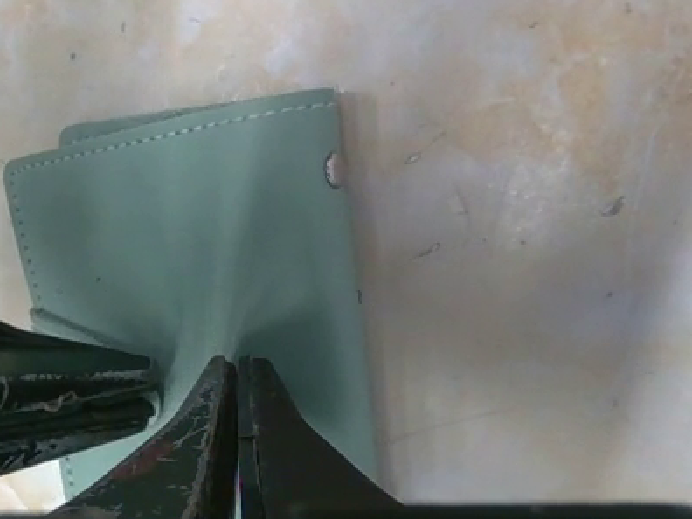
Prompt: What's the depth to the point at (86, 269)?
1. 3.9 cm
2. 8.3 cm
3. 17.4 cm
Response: 3

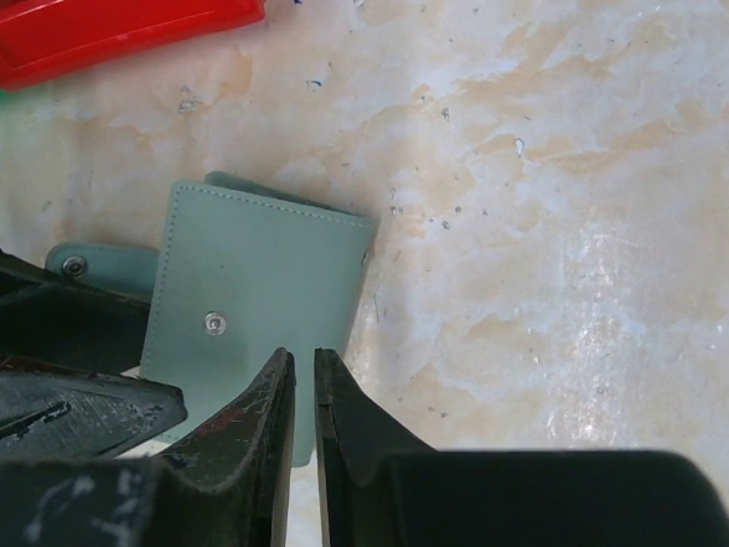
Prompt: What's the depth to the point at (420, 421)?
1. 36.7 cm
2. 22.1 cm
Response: 2

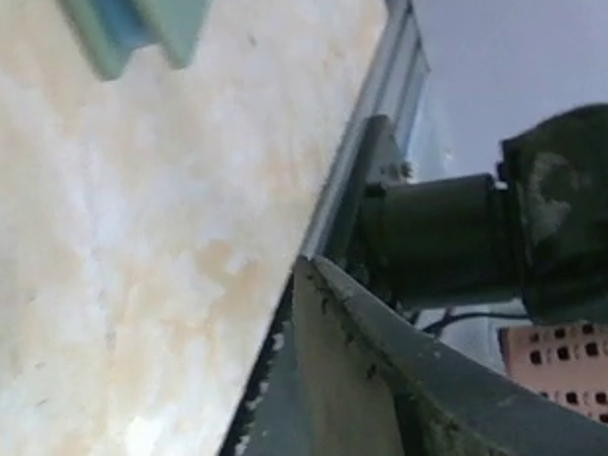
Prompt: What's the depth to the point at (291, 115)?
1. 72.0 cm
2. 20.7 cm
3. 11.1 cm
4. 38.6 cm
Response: 4

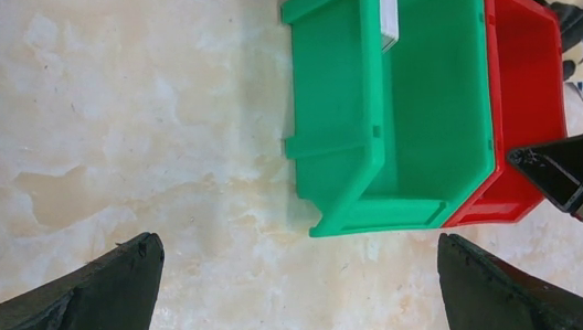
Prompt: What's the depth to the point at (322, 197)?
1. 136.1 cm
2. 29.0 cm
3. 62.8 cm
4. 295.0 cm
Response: 2

